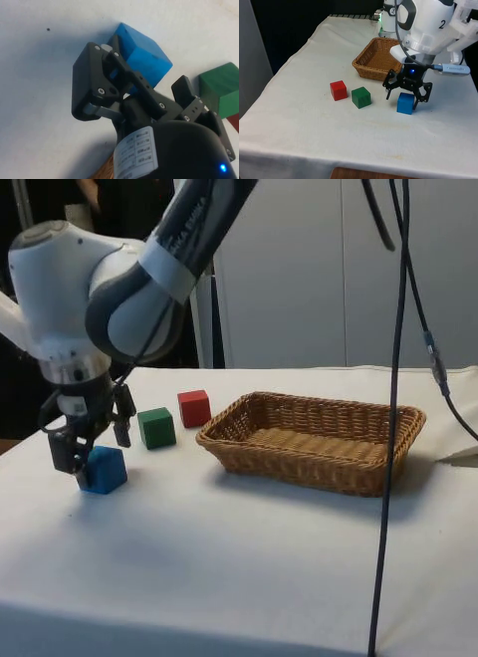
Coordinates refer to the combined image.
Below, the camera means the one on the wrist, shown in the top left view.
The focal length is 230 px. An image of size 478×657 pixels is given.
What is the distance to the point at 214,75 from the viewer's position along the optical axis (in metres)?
0.309

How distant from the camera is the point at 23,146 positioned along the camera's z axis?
1.026 ft

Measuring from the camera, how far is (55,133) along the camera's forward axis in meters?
0.314

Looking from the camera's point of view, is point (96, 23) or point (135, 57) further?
point (96, 23)

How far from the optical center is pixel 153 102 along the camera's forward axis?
14.5cm

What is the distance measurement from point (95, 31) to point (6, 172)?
0.836 feet

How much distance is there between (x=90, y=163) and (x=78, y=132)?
0.281ft

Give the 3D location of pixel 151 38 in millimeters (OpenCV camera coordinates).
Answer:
(36, -62, 258)

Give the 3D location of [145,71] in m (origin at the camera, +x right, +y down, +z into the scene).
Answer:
(0.025, -0.021, 0.218)

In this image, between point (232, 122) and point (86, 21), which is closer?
point (86, 21)

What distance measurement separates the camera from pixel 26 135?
0.301m

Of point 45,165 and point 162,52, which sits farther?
point 45,165

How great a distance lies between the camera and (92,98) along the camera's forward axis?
13.2 centimetres

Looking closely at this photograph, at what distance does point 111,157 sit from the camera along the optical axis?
1.199 feet

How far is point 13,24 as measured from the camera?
0.208 m

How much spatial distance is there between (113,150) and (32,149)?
0.125 metres
